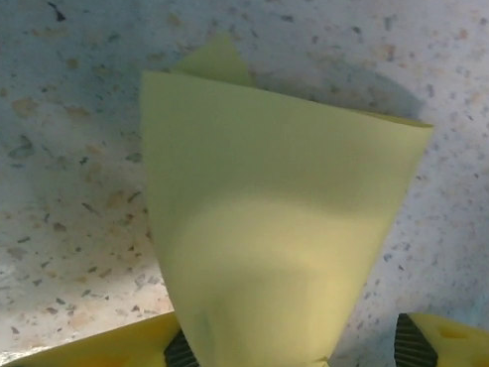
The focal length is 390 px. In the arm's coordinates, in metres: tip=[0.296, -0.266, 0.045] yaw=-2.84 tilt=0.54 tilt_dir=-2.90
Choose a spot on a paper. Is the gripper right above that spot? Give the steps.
Paper: pixel (277, 191)
Going straight down, the gripper lands at: (269, 286)
Error right in the picture ~ 0.005 m
Error up in the picture ~ 0.027 m
Picture right, in the arm's axes = (cos(yaw), sin(yaw)) = (cos(-2.84), sin(-2.84)) = (-0.955, -0.297)
Picture up, in the arm's axes = (-sin(yaw), cos(yaw)) = (0.297, -0.955)
Move = error right * picture right + error up * picture up = 0.005 * (-0.955, -0.297) + 0.027 * (0.297, -0.955) = (0.003, -0.027) m
New position = tip + move = (0.296, -0.266) + (0.003, -0.027) = (0.299, -0.293) m
Distance to move = sqrt(0.003**2 + (-0.027)**2) = 0.027 m
Lined up (within 0.02 m)? 0.027 >= 0.02, so no
